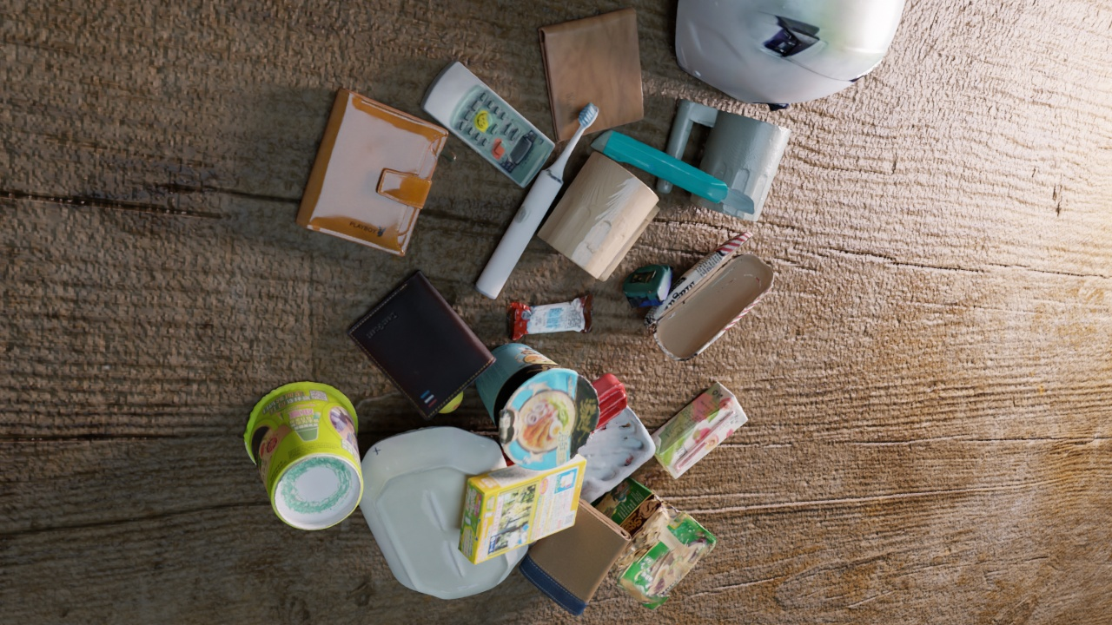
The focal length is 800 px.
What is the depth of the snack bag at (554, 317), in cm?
87.0
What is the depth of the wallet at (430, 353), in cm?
80.4
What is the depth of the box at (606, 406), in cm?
92.2
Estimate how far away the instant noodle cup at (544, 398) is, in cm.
83.6
